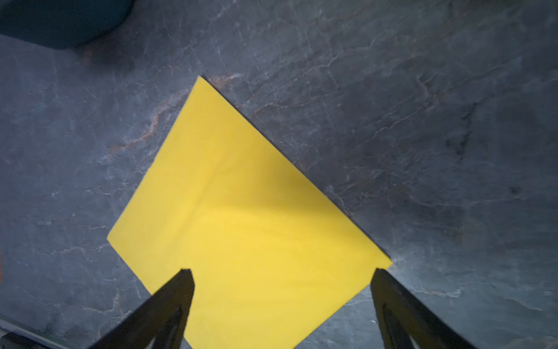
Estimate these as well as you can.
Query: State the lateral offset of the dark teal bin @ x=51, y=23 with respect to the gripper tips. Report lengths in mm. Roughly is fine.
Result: left by 192 millimetres
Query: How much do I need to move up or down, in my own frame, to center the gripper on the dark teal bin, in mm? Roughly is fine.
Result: up by 115 millimetres
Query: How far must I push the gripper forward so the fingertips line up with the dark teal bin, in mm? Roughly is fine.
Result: 138 millimetres
